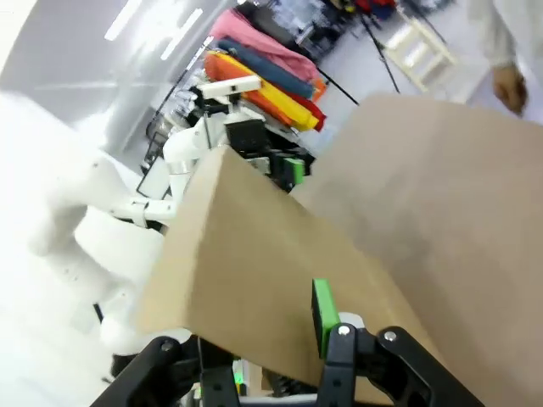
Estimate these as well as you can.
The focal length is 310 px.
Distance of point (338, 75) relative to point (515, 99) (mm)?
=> 4329
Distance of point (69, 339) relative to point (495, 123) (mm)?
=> 2790
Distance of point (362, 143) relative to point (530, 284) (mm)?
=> 490
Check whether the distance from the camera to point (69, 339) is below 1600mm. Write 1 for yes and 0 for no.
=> 0
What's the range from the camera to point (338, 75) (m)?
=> 4.283
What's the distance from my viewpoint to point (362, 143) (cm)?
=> 64.4
